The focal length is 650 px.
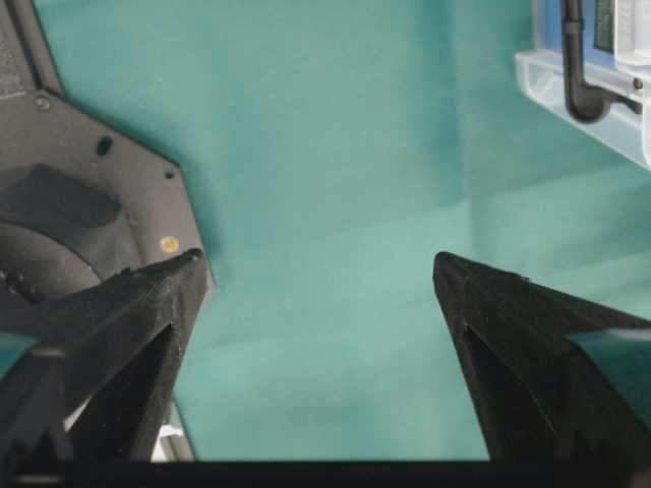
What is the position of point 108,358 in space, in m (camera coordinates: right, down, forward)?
(-0.035, 0.020, 0.109)

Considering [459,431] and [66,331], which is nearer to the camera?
[66,331]

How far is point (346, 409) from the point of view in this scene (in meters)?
0.505

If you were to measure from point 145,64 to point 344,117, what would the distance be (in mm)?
123

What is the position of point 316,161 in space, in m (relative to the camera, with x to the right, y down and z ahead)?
(0.001, -0.050, 0.416)

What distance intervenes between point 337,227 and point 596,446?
352mm

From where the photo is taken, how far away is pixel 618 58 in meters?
0.256

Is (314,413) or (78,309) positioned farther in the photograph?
(314,413)

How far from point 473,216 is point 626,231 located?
11.9 cm

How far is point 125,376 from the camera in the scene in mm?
136

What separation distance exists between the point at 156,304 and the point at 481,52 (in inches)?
12.92

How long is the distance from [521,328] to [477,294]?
0.075 ft

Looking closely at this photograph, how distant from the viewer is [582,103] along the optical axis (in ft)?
1.033

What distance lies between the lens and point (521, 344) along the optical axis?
0.360 ft

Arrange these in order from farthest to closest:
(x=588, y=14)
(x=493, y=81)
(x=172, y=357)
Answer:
(x=493, y=81) > (x=588, y=14) > (x=172, y=357)

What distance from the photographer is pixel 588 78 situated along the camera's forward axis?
1.019ft

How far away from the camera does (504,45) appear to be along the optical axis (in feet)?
1.312

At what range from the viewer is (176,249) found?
1.362ft

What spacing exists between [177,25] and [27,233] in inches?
5.63

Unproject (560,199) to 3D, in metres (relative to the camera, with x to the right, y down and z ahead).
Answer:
(0.172, -0.027, 0.451)

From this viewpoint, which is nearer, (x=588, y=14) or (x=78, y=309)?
(x=78, y=309)

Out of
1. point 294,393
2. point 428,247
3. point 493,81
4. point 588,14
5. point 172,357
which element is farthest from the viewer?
point 294,393

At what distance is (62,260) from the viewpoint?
0.348 metres
